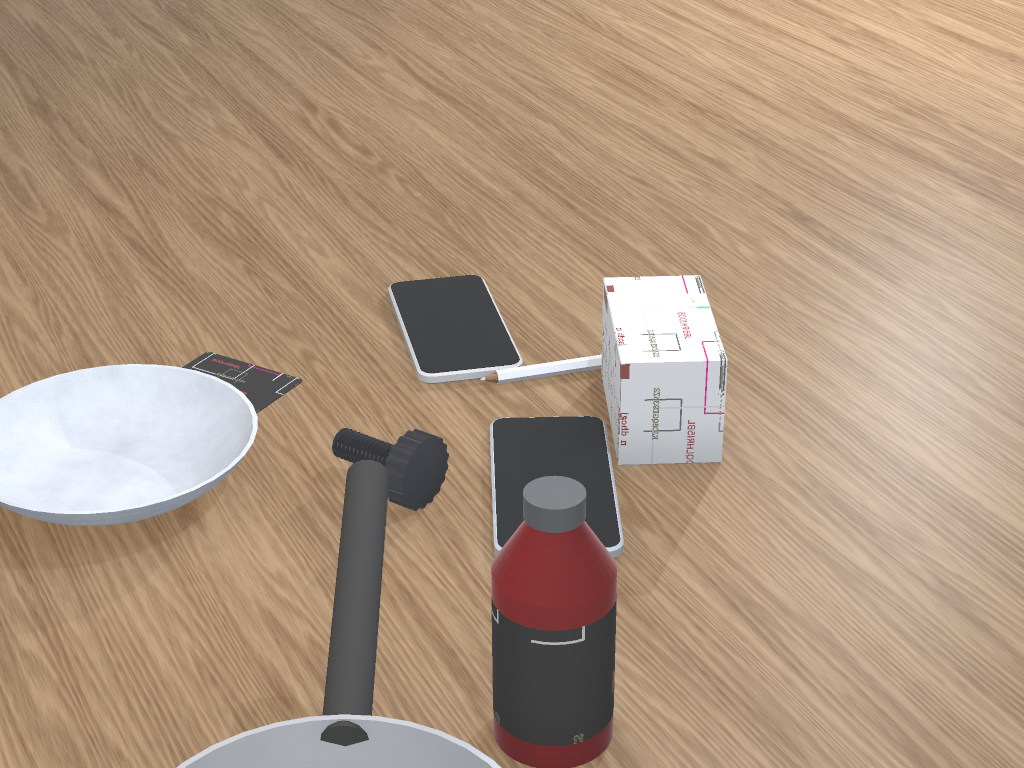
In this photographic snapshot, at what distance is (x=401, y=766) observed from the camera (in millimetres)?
773

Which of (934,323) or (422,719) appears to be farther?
(934,323)

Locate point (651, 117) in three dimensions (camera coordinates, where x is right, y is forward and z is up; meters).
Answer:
(0.133, 1.689, 0.255)

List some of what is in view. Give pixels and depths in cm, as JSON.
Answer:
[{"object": "bottle", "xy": [553, 632], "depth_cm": 83.7}, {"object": "bowl", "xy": [119, 442], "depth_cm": 115.2}]

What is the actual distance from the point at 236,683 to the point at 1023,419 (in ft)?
1.839

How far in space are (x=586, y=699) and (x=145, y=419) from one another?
1.419 ft

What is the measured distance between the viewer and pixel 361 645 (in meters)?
0.801

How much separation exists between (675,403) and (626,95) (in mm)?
700

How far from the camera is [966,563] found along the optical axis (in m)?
1.032

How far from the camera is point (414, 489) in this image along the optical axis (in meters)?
1.073

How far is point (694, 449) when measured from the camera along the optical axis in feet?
3.696

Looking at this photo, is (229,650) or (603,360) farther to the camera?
(603,360)

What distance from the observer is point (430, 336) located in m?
1.273

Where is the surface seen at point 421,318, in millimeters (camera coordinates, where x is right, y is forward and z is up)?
(-67, 1298, 48)

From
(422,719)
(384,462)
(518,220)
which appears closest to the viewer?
(422,719)

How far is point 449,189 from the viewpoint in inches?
60.44

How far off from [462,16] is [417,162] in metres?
0.440

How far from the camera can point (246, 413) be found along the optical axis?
1.127 meters
